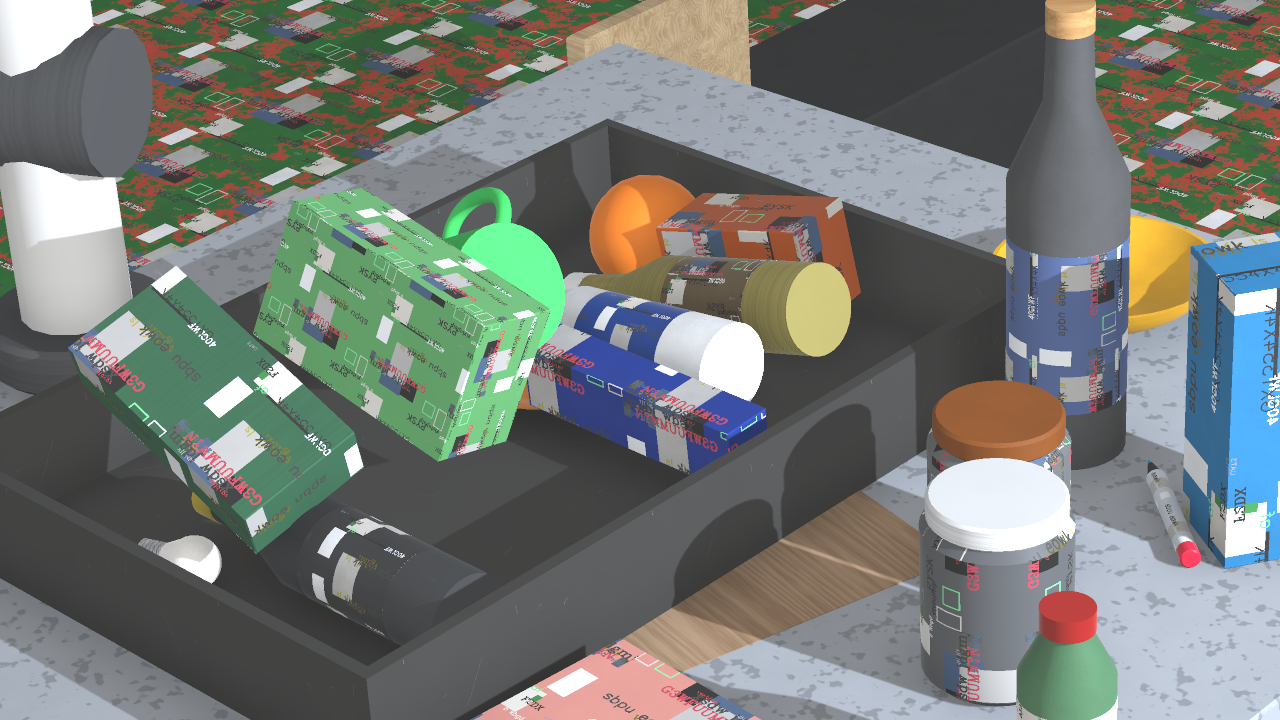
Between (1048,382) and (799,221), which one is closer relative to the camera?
(1048,382)

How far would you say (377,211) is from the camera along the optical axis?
2.035 metres

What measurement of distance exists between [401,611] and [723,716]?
20.4 centimetres

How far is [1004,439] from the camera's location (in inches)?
73.72

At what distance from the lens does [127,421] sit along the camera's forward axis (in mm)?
1970

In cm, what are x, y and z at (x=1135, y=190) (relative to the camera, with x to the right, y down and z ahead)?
(66.5, -22.8, 437.6)

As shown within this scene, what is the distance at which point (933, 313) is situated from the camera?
2.201 m

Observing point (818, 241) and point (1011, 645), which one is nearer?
point (1011, 645)

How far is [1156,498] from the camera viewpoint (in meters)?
1.999

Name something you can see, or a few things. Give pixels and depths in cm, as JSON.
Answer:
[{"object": "bottle", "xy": [1071, 246], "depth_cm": 197.5}]

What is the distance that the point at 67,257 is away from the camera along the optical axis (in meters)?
2.180

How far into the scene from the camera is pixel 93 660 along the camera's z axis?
75.61 inches

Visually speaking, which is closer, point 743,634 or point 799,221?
point 743,634

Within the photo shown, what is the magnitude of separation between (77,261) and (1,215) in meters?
2.370

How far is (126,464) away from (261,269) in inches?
11.13

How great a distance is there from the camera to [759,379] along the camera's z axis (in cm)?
207.9

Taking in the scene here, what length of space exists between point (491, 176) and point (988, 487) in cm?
60.4

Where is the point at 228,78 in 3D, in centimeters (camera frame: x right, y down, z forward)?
(-61.5, -42.0, 486.9)
